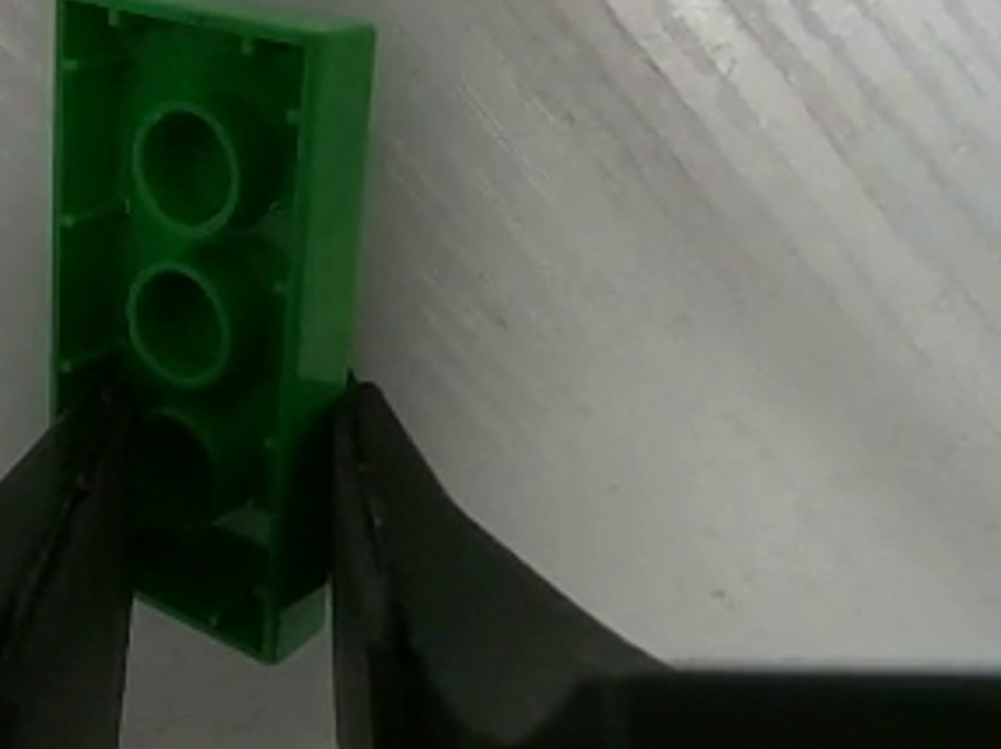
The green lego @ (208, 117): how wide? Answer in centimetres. A grasp on the green lego @ (208, 117) requires a jaw opening of about 3.0 cm.
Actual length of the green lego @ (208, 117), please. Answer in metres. Measured end to end, the green lego @ (208, 117) is approximately 0.062 m.
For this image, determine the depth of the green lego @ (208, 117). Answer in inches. In camera coordinates, the green lego @ (208, 117) has a depth of 4.9 in.
